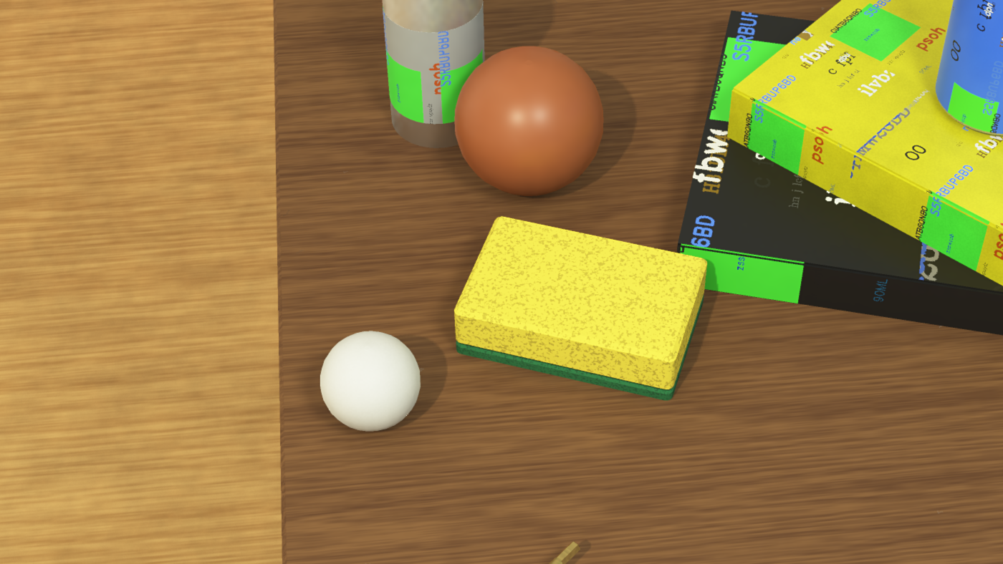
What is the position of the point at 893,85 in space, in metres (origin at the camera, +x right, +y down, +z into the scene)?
(0.172, -0.086, 0.766)

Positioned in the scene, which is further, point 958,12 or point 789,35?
point 789,35

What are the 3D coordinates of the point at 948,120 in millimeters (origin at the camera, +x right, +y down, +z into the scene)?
(191, -69, 749)

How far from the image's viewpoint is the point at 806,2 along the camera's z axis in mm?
893

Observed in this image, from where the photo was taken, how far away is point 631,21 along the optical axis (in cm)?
88.5

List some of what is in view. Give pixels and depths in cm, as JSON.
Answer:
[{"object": "sponge", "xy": [581, 307], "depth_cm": 71.2}]

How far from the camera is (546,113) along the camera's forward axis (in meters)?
0.749

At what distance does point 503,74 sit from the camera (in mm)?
756

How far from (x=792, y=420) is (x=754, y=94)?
0.494 ft

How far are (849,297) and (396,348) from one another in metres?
0.196

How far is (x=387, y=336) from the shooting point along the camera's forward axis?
0.690 metres

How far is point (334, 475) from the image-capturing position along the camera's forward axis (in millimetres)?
688

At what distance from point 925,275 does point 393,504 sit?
240mm

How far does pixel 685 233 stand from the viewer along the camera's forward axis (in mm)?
744

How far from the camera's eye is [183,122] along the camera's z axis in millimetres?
2079

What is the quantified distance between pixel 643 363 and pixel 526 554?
0.305 feet

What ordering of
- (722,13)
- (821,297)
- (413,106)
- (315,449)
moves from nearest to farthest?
(315,449) → (821,297) → (413,106) → (722,13)

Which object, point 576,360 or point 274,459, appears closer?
point 576,360
